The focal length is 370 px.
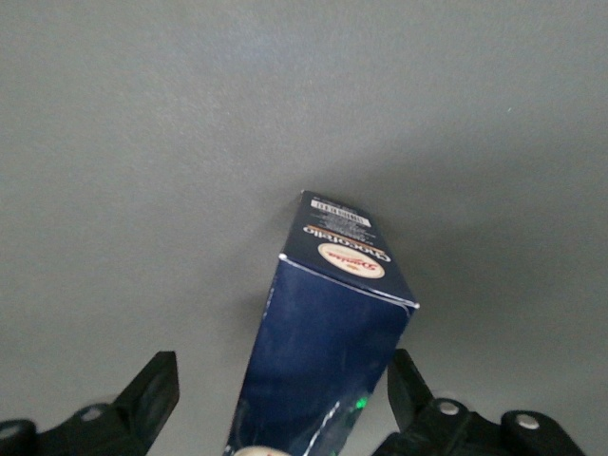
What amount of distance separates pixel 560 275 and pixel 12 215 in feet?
1.050

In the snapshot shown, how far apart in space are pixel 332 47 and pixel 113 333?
20.8 cm

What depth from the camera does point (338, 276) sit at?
0.112m

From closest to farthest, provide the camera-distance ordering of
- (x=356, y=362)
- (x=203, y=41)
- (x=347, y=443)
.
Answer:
(x=356, y=362) < (x=203, y=41) < (x=347, y=443)

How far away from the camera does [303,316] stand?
0.379ft

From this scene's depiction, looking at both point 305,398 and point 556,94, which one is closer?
point 305,398

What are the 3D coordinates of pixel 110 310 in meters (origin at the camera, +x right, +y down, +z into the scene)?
(-0.118, 0.047, 0.221)

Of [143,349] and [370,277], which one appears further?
[143,349]

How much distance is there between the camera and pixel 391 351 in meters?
0.117

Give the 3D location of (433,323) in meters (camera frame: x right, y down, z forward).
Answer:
(0.079, 0.056, 0.228)

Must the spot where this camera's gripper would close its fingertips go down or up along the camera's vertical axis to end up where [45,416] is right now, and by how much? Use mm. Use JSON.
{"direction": "down", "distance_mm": 68}

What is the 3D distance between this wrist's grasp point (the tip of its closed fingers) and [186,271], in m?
0.083

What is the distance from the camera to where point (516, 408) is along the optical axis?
248mm

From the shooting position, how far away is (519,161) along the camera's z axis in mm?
200

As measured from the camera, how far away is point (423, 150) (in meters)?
0.197

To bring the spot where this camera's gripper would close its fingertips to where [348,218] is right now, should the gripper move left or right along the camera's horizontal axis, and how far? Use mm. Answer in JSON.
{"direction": "right", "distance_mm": 32}

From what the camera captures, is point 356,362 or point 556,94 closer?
point 356,362

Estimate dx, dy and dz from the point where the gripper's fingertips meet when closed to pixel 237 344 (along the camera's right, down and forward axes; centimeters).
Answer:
(-3.1, 1.7, 6.7)

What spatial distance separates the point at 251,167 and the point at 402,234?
0.093m

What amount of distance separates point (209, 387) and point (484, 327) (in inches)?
7.06

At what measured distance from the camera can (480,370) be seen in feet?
0.785

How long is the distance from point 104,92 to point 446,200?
18.9cm

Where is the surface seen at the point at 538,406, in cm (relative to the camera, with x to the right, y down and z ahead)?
(15.7, 11.8, 24.9)

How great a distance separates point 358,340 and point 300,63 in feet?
0.451

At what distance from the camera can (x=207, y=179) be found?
20.0 cm

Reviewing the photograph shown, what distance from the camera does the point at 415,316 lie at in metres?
0.227

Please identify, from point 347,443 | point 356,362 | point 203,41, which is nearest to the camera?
point 356,362
